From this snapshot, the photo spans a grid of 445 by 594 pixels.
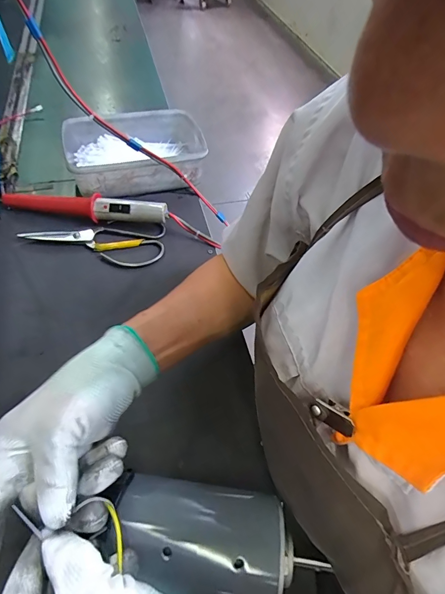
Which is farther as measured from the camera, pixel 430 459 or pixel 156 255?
pixel 156 255

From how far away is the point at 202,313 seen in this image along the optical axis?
34.2cm

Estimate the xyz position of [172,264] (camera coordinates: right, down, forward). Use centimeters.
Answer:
(-7.2, -4.7, 51.3)

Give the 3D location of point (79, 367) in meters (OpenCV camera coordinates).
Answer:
(-0.106, 0.052, 0.268)

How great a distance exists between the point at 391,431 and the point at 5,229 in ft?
1.803

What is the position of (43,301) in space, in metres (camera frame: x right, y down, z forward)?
(-0.229, 0.006, 0.461)

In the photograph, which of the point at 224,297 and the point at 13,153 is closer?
the point at 224,297

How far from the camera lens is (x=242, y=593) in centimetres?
26.1

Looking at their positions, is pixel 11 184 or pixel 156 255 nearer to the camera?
pixel 156 255

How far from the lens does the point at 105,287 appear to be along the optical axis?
0.482 metres

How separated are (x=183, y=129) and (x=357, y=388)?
60.5cm

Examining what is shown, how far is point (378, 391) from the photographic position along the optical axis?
0.185 metres

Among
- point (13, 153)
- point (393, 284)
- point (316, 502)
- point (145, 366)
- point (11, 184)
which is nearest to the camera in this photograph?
point (393, 284)

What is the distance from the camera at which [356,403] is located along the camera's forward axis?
0.194 meters

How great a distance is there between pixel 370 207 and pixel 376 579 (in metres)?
0.191

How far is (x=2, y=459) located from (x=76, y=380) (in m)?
0.065

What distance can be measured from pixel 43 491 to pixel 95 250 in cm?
34.7

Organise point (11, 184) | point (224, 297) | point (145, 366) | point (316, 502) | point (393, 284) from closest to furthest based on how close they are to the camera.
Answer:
point (393, 284)
point (316, 502)
point (145, 366)
point (224, 297)
point (11, 184)

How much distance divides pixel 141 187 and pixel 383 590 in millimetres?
552

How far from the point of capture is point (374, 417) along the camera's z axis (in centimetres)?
17.5

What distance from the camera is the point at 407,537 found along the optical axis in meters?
0.168

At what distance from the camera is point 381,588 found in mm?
175

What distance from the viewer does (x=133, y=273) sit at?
0.495 meters
